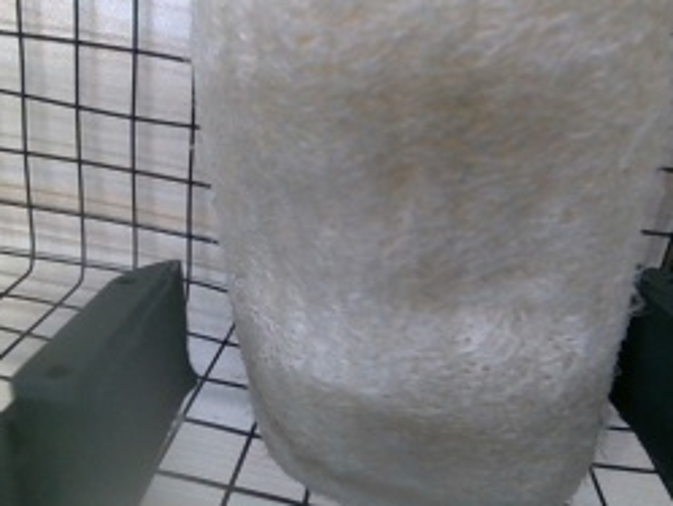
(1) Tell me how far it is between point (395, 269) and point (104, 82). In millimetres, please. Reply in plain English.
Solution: The Euclidean distance from point (395, 269) to point (104, 82) measures 100 mm.
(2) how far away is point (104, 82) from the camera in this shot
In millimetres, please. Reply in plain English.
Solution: Point (104, 82) lies at roughly 129 mm from the camera.
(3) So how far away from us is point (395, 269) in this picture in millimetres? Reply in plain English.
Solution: The distance between the lens and point (395, 269) is 55 mm.
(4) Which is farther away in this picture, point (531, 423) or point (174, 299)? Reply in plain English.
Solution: Of the two, point (531, 423) and point (174, 299), the farther is point (174, 299).
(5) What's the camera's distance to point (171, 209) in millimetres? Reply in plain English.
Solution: The depth of point (171, 209) is 136 mm.
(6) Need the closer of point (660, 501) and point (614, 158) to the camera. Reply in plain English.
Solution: In this photo, of point (660, 501) and point (614, 158), the one closer to the camera is point (614, 158).
